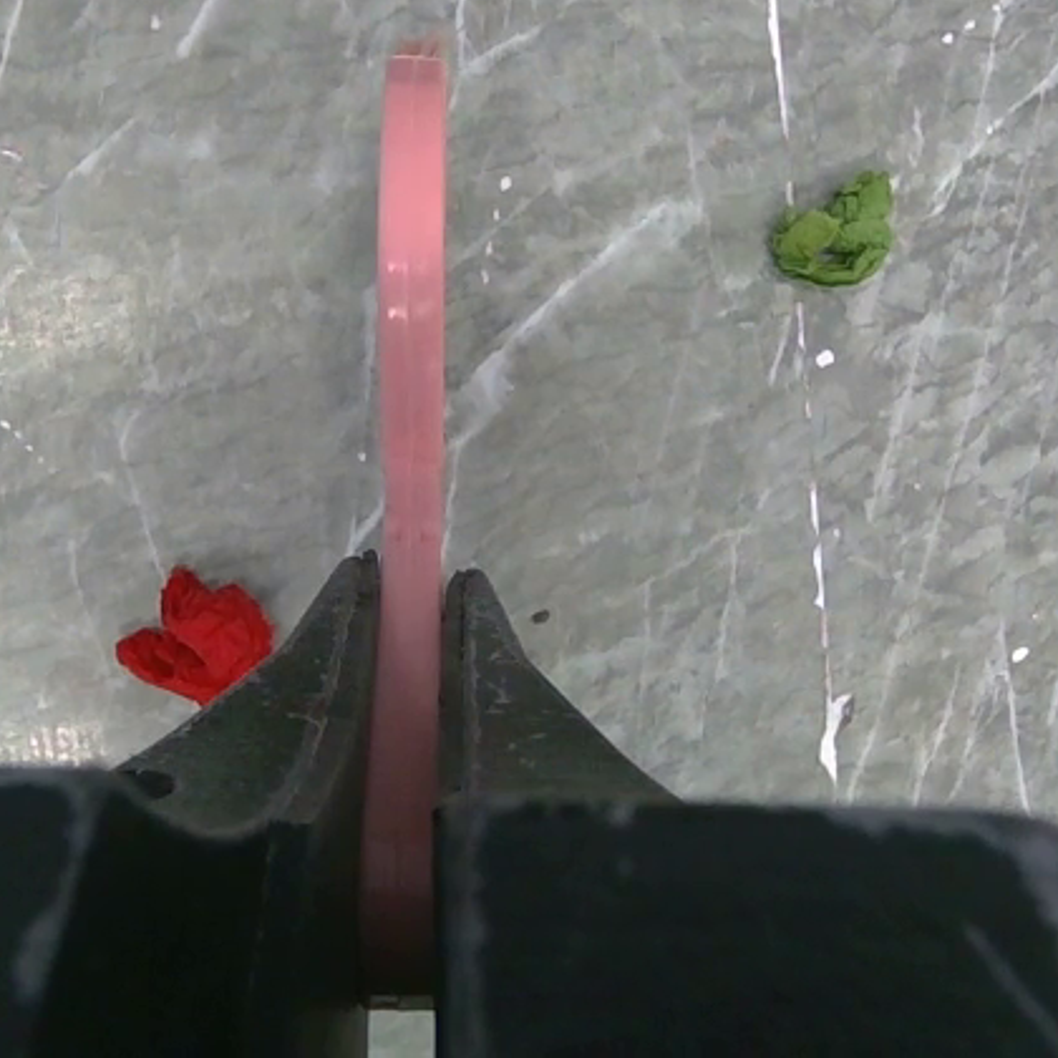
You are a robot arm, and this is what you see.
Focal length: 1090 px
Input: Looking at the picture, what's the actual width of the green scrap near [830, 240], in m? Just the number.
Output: 0.040
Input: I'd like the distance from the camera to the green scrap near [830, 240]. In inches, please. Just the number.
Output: 13.7
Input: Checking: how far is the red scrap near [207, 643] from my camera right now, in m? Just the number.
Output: 0.297
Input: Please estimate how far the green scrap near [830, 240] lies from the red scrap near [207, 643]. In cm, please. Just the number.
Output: 22.8
